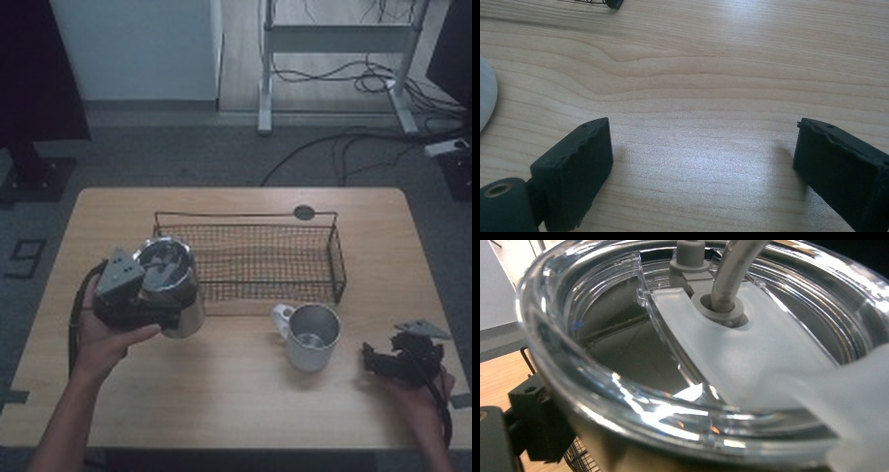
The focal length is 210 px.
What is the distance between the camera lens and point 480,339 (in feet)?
4.607

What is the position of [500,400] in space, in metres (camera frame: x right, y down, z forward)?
(-0.295, 0.070, 0.333)

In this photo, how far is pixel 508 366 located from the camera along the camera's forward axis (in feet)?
1.279

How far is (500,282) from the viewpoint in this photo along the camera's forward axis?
1.339 metres

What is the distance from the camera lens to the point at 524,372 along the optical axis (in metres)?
0.378

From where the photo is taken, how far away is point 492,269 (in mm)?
1278

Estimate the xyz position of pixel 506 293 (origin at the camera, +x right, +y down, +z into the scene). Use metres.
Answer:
(-1.192, -0.418, 1.391)

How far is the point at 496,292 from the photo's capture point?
135.3 cm

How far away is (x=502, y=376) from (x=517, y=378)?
2.7 cm

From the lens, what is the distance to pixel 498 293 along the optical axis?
1362 millimetres

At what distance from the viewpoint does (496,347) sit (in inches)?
53.54

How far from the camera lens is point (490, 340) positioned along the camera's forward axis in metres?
1.415

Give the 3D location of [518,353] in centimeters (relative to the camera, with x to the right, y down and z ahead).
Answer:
(-33.3, -0.5, 41.8)
